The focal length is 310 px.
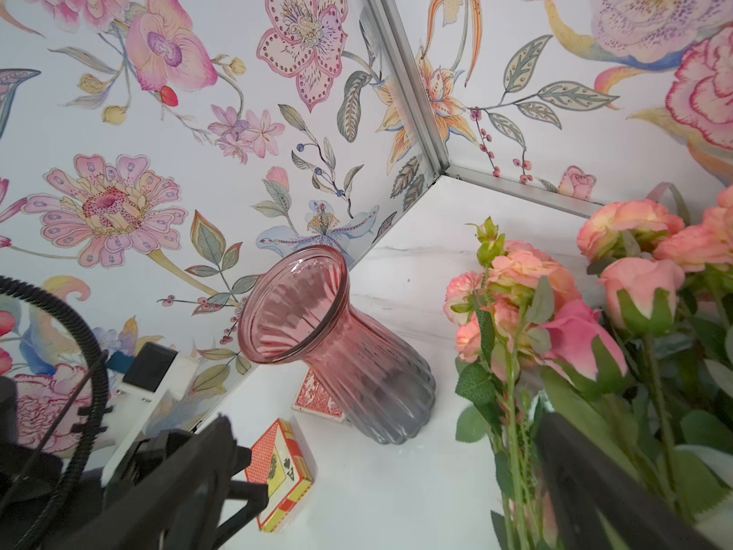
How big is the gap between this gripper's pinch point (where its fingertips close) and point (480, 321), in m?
0.18

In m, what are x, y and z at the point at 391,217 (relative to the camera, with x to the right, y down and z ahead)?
(0.054, -0.115, 0.642)

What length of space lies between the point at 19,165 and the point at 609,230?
61.7cm

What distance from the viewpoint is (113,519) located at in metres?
0.07

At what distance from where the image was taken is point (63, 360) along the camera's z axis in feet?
1.52

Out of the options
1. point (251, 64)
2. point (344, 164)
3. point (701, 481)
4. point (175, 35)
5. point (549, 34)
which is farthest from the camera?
point (344, 164)

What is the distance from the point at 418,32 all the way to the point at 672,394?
1.691 ft

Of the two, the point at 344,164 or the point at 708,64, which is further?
the point at 344,164

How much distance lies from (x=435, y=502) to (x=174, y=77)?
0.54m

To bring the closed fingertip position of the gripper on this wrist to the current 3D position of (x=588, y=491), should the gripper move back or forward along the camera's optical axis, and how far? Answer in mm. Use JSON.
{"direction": "back", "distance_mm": 22}

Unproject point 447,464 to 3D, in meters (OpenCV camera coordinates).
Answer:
(0.085, 0.181, 0.318)

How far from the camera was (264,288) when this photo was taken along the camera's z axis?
26.4 cm

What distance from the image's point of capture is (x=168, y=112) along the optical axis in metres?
0.40

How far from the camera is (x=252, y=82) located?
42.9 centimetres

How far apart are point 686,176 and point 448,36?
333mm

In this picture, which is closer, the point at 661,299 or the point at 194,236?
the point at 661,299

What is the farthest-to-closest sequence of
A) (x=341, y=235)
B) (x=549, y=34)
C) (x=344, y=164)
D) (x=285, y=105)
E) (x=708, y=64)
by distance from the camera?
(x=341, y=235)
(x=344, y=164)
(x=285, y=105)
(x=549, y=34)
(x=708, y=64)

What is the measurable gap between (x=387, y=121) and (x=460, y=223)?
22.3cm

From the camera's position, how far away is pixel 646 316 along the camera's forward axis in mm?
212

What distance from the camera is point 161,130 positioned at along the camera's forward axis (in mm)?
405

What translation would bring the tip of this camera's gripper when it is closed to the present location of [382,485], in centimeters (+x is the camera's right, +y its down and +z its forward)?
(1.2, 16.4, 24.2)

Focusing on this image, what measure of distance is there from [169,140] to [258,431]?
39.3 cm

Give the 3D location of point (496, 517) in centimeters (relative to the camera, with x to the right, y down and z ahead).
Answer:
(11.2, 19.2, 26.3)

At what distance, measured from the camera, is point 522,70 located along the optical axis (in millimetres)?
366

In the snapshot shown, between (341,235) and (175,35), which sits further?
(341,235)

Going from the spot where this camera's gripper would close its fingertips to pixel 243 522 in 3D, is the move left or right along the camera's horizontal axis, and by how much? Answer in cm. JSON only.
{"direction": "left", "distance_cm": 9.6}

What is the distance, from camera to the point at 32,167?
1.191ft
